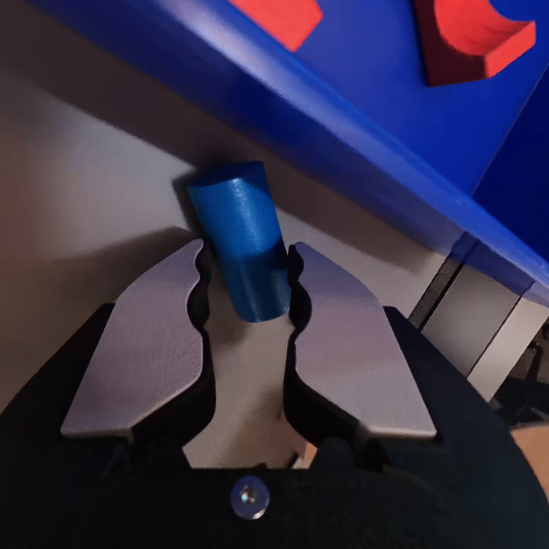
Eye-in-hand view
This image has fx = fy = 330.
What distance is point (8, 446) from the camera at in centimetres? Leave out the unit.
5.7
Quick one: depth of point (205, 420) in centimetres? Leave out the unit.
7.8
Distance of point (42, 252) from the lens in centimetres? Leave out the unit.
11.8
What's the distance to point (99, 165) from the camera position in centimetres? Leave out the unit.
11.7
Let me check the distance from point (8, 446) to point (274, 423). (in centimetres) Leave out the unit.
17.5
Which of point (143, 376) and point (274, 423) is at the greater distance from the camera?
point (274, 423)
Calculate the distance from point (205, 420) to point (275, 266). (in centimetres) Leave out the unit.
6.9
